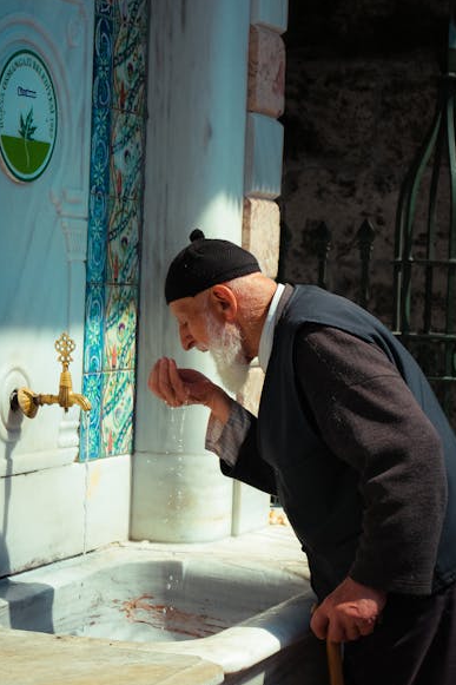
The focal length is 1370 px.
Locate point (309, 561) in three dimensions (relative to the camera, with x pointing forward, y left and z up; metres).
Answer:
(3.60, -0.21, -0.57)

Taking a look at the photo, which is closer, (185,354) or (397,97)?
(185,354)

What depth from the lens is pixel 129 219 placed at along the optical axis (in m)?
4.54

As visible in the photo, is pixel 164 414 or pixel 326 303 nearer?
pixel 326 303

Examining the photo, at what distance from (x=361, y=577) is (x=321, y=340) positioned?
1.82 feet

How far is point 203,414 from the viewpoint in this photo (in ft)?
15.3

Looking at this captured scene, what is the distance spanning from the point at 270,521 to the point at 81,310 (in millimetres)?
1249

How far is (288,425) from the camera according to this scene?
3.33m

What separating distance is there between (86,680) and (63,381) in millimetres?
1200

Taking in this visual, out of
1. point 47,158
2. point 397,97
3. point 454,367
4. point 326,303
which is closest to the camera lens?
point 326,303

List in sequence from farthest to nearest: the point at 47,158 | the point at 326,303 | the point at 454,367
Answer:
the point at 454,367 > the point at 47,158 > the point at 326,303

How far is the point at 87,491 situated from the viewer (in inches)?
172

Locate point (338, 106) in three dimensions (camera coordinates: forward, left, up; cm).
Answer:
(711, -57, 122)

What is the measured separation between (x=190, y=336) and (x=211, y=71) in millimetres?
1290

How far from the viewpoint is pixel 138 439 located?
4647mm

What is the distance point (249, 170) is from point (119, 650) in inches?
82.7

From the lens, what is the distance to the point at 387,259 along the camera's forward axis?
6979 mm

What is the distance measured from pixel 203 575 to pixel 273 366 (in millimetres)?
1211

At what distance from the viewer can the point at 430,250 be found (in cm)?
493

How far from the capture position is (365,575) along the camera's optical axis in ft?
10.4

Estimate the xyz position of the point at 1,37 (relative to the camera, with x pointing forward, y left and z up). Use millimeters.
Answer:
(3841, 636, 858)

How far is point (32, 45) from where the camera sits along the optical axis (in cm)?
400
